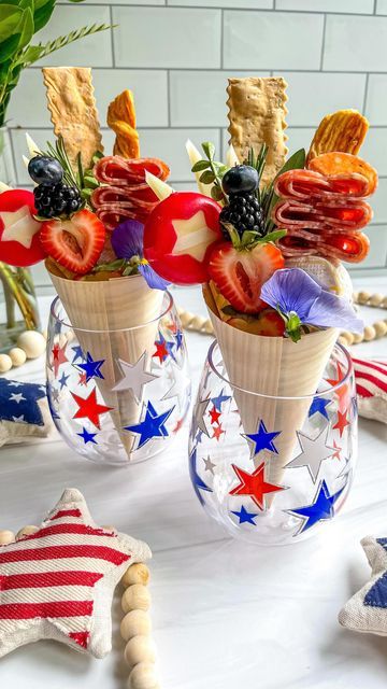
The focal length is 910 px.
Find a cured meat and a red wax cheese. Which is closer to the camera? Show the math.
Cured meat: at (125, 188), depth ≈ 53.5 cm
Red wax cheese: at (182, 237), depth ≈ 48.4 cm
Depths: 48.4 < 53.5
Answer: red wax cheese
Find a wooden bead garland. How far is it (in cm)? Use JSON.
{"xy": [138, 629], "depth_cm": 49.0}
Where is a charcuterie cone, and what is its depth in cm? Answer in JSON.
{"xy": [272, 382], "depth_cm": 49.5}
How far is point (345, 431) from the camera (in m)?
0.53
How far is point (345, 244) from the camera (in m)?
0.48
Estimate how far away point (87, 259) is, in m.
0.54
